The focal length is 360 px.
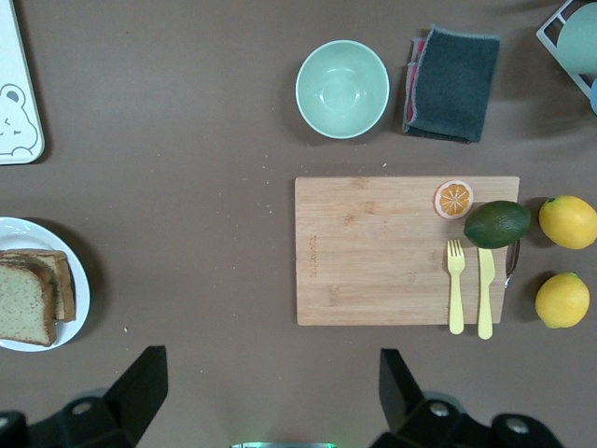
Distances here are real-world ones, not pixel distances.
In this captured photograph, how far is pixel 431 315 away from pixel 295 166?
321mm

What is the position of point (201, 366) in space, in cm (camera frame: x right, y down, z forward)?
(-17.1, 24.4, 62.3)

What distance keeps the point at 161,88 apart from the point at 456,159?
1.448 feet

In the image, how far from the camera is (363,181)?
528 millimetres

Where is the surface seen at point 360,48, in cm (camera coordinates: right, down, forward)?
(7.5, -22.2, 45.0)

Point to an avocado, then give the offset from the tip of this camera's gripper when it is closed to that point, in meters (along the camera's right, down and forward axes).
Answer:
(497,223), offset (0.274, -0.062, 0.317)

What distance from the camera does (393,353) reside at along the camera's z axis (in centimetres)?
13.8

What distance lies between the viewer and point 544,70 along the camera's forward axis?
501 millimetres

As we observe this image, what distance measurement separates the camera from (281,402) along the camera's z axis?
0.638 metres

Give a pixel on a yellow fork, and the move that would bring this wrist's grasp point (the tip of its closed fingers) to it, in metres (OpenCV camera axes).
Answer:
(455, 285), offset (0.251, 0.033, 0.395)

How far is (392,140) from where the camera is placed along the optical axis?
0.527 m

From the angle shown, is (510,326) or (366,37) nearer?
(366,37)

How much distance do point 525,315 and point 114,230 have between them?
2.229 feet

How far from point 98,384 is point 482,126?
757 mm

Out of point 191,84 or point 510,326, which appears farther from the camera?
point 510,326

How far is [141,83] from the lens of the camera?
514 mm

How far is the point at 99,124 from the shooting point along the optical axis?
20.82 inches

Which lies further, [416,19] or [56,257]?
[56,257]

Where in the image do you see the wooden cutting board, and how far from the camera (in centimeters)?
(406, 250), 55.1 centimeters

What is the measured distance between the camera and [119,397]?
4.45 inches
